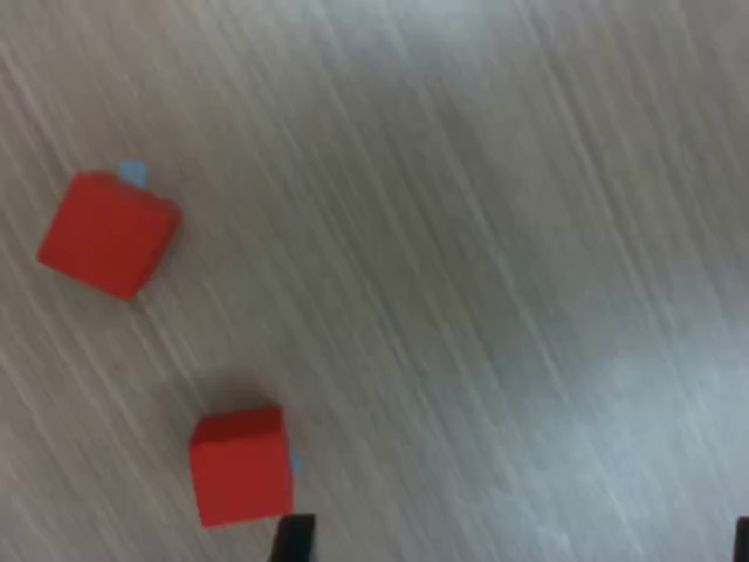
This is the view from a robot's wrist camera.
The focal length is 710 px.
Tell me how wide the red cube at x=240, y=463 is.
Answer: roughly 2.7 cm
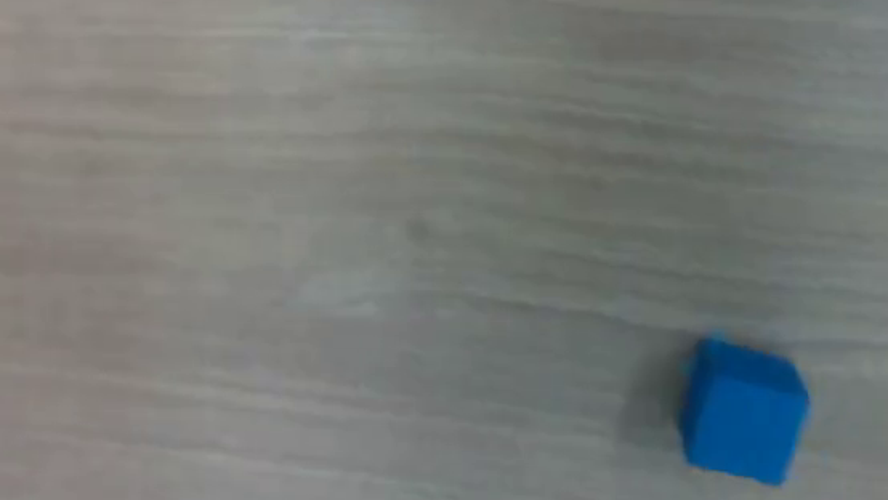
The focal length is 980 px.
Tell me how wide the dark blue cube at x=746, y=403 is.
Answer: roughly 3.1 cm
